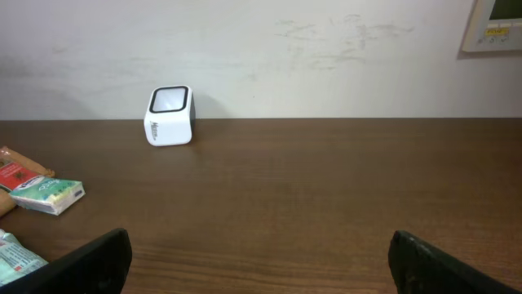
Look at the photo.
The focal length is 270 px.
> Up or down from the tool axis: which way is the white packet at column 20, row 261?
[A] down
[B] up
[A]
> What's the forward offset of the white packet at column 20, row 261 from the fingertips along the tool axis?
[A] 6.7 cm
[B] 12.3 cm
[B]
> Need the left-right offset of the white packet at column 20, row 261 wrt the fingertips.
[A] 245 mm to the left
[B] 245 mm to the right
[A]
